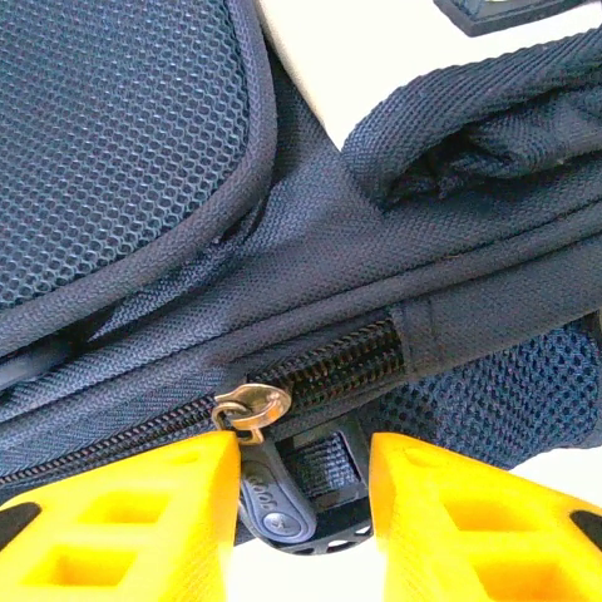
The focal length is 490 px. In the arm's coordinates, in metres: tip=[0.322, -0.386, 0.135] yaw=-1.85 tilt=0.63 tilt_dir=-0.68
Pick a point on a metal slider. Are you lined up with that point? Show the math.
Metal slider: at (252, 408)
Where the gripper would land if lowered straight down: (301, 451)
Gap right in the picture: about -0.011 m
Gap up in the picture: about 0.010 m
Picture right, in the arm's axes = (cos(yaw), sin(yaw)) = (cos(-1.85), sin(-1.85)) = (-0.276, -0.961)
Picture up, in the arm's axes = (-sin(yaw), cos(yaw)) = (0.961, -0.276)
Move = gap right * picture right + gap up * picture up = -0.011 * (-0.276, -0.961) + 0.010 * (0.961, -0.276) = (0.013, 0.008) m
Goal = tip + move = (0.322, -0.386) + (0.013, 0.008) = (0.335, -0.378) m
Length of the move = sqrt(0.013^2 + 0.008^2) = 0.015 m
Lined up (within 0.02 m)? 0.015 < 0.02, so yes
